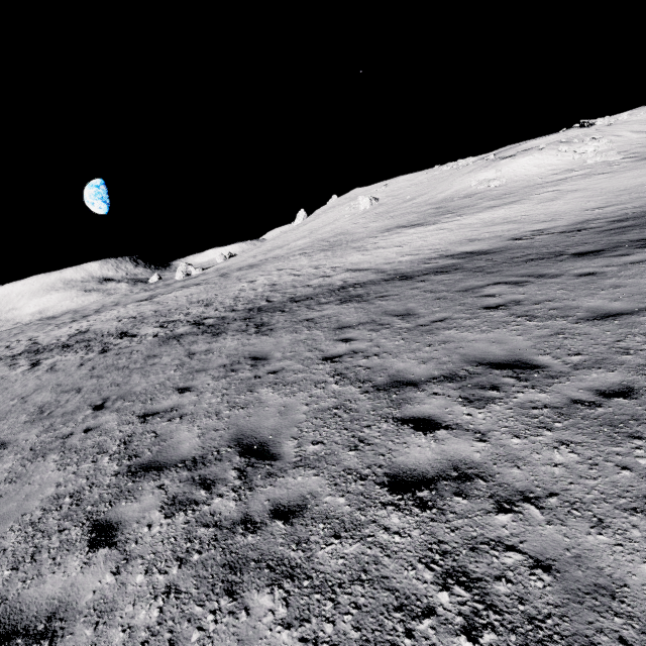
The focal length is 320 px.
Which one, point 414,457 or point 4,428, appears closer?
point 414,457

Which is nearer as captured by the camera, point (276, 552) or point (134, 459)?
point (276, 552)

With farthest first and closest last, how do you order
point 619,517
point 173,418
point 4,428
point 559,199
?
point 559,199 > point 4,428 > point 173,418 > point 619,517

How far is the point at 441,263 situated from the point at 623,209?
9.68 m

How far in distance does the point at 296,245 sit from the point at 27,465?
45.9 meters

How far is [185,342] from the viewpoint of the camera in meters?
12.9

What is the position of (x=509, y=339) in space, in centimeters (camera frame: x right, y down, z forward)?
(343, 31, 596)

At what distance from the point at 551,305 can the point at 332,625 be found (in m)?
7.20

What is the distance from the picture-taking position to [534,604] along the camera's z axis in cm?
217

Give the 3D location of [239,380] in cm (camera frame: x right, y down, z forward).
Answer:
(-193, 132, 748)

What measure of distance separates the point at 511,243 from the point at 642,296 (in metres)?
9.88

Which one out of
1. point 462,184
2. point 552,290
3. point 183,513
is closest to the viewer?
point 183,513

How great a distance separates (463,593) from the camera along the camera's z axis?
7.67 feet

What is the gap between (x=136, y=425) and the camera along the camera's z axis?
654 cm

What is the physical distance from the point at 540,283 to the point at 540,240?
7.12m

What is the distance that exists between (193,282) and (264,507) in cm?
4866

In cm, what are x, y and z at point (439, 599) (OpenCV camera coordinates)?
(85, 200, 234)

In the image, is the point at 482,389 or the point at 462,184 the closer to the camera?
the point at 482,389

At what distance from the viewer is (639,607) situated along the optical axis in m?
2.03

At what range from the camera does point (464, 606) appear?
2.26 m

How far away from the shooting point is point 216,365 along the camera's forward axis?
8.95 metres

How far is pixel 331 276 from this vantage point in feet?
65.0

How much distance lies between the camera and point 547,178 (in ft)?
99.6
